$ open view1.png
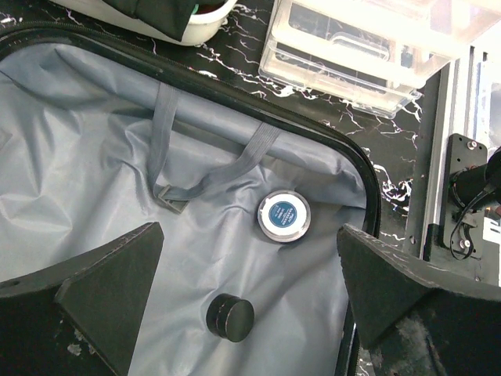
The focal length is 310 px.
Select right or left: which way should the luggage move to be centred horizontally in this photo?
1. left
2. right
2
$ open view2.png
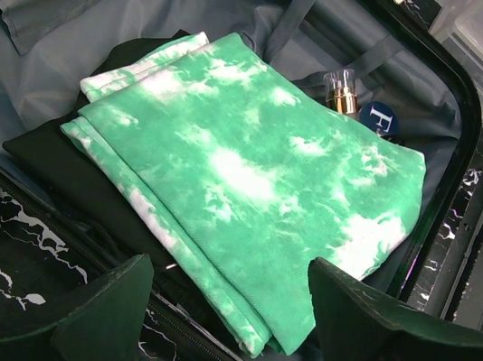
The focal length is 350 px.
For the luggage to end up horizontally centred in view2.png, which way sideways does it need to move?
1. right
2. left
1
